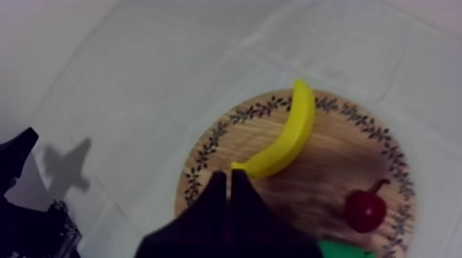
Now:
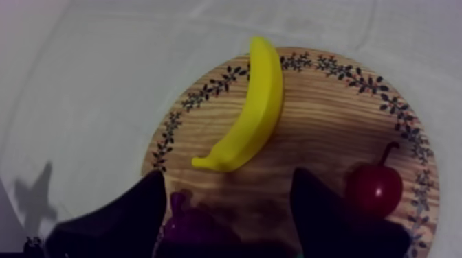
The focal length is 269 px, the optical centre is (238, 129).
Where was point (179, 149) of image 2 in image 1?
[220, 153]
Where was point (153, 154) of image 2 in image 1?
[198, 152]
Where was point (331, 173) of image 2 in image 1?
[336, 194]
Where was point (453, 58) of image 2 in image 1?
[448, 123]
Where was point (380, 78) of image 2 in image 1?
[387, 130]
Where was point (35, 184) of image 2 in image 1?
[69, 154]
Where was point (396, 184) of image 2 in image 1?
[382, 209]
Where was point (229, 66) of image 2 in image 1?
[273, 96]
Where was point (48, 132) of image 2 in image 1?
[92, 111]
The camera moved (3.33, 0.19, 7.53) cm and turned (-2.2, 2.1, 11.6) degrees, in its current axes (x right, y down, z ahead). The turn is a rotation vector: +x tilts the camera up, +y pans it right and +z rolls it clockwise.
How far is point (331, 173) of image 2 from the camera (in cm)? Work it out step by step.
Same point in image 1: (336, 194)
Lens distortion: too large to triangulate
Depth ≈ 22.3 cm
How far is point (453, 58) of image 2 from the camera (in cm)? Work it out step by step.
Same point in image 1: (448, 123)
Lens distortion: too large to triangulate
Depth ≈ 20.6 cm
